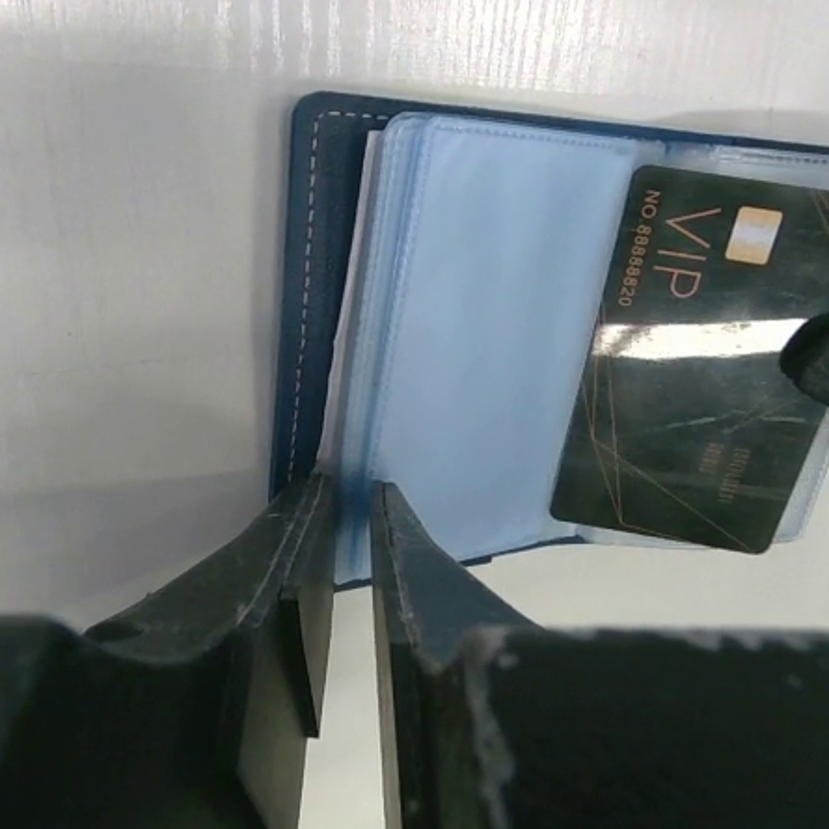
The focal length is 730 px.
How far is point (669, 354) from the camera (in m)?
0.162
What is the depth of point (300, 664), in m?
0.105
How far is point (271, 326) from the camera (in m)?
0.136
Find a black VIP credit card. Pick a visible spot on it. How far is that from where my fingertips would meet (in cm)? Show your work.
Where the fingertips would meet: at (348, 489), depth ≈ 15.0 cm
Black VIP credit card: at (692, 431), depth ≈ 16.8 cm
Ahead = object depth - fingertip depth = 16.8 - 15.0 = 1.8 cm
Right of the fingertips ≈ 7.9 cm
Down from the fingertips ≈ -1.1 cm
Distance = sqrt(ahead^2 + right^2 + down^2) = sqrt(1.8^2 + 7.9^2 + (-1.1)^2) = 8.2 cm
